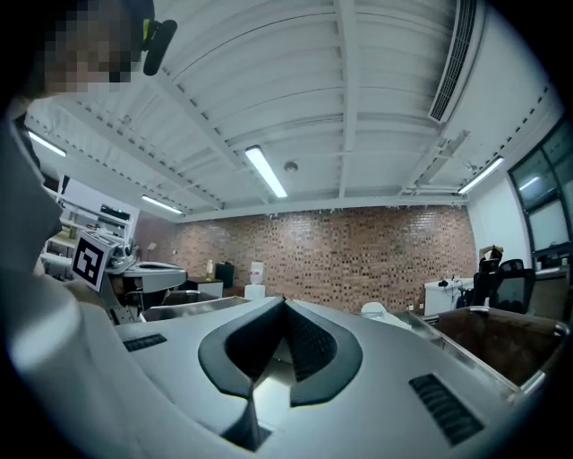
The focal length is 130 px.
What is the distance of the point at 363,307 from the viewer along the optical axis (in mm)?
2364

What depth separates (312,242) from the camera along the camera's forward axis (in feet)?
10.66

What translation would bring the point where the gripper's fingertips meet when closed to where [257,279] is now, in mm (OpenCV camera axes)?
(-594, 1116, 3026)

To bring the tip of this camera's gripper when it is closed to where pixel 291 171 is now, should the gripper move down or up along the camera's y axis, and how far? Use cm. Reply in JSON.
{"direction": "up", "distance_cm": 105.2}

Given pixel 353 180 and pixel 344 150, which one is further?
pixel 353 180

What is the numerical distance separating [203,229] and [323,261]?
4259 millimetres

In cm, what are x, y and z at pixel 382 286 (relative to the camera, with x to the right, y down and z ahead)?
(225.0, 124.0, 248.5)

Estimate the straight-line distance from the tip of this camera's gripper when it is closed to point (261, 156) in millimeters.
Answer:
2070

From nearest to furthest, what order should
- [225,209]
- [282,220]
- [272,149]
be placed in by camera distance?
[272,149] → [282,220] → [225,209]

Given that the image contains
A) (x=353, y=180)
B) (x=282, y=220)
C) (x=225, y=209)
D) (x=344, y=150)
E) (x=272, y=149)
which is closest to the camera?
(x=344, y=150)

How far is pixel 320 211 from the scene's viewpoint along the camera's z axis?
338.0 centimetres

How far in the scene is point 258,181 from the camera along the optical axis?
10.800ft

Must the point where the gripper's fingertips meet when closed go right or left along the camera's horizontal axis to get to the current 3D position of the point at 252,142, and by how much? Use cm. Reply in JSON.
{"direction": "left", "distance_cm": 53.3}

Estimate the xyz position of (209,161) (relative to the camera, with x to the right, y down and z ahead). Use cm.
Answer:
(-161.8, -153.2, 258.0)

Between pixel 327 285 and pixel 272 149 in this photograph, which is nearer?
pixel 272 149

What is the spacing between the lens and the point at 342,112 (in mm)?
1453

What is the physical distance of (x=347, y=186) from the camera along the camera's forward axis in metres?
3.10

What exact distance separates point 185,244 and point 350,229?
5845 mm

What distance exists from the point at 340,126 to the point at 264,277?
3583 millimetres

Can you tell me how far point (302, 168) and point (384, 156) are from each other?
66.48 inches

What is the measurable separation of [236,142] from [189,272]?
468.8 cm

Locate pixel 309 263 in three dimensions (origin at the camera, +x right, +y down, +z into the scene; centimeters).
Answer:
(64.9, 77.0, 314.4)

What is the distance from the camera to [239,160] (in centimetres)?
251.8

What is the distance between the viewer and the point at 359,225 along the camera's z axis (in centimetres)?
296.9

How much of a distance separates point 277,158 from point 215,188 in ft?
7.26

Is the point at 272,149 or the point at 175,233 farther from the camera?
the point at 175,233

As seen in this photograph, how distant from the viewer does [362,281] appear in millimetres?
2663
